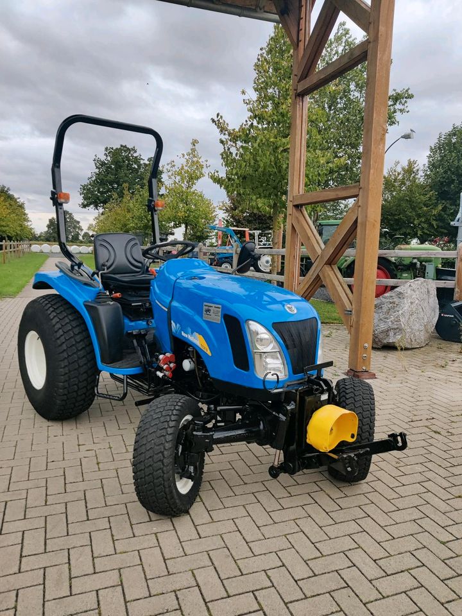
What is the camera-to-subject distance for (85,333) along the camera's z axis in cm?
351

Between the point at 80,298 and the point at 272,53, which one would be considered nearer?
the point at 80,298

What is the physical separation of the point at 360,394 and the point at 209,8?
4980 millimetres

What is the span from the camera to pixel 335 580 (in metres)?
2.08

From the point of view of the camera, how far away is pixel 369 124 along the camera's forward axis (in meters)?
4.53

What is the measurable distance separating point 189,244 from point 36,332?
54.6 inches

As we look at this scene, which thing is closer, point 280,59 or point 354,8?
point 354,8

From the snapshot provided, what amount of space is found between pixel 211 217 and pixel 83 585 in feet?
74.3

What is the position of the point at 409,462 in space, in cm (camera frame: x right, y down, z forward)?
(123, 107, 324)

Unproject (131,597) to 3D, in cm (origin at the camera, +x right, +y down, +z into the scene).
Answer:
(-41, 120, 195)

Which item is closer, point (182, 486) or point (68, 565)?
point (68, 565)

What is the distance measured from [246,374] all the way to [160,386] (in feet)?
3.11

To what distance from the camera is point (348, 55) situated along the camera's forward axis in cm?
479

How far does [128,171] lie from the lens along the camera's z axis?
219 ft

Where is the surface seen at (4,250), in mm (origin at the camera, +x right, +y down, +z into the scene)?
(-10944, -2779, 22750)

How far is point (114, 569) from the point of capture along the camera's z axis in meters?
2.11

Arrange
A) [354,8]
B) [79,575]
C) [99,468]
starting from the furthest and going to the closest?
[354,8] > [99,468] > [79,575]

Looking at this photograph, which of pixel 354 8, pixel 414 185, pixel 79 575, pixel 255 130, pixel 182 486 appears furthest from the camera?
pixel 414 185

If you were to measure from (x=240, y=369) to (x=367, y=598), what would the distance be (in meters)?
1.17

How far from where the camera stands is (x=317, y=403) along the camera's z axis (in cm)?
254

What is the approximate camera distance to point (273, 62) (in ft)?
34.5

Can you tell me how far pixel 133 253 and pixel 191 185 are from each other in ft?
61.1

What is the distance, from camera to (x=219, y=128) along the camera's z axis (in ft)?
35.6
